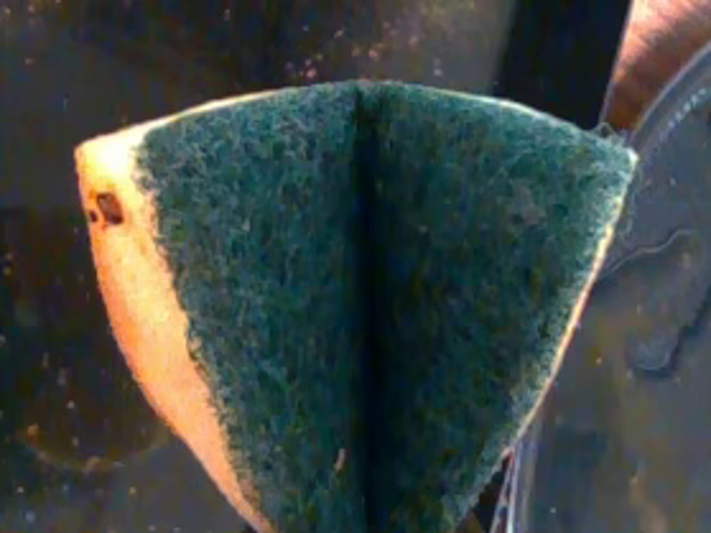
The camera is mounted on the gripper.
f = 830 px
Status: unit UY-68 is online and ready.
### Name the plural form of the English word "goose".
geese

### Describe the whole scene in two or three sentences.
A bent sponge fills the middle of the view, with its dark green scrubbing side facing the camera and a yellow-orange layer showing along its left edge. Behind it is a dark surface scattered with small specks. On the right is part of a clear or greyish object with a curved rim.

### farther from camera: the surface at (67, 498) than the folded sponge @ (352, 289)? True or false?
True.

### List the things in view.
green and yellow-orange sponge, dark speckled surface, curved-rimmed clear or greyish object

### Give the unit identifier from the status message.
UY-68

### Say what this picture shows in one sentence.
A sponge with a dark green scouring side and a yellow-orange side is bent along its middle above a dark, speckled surface.

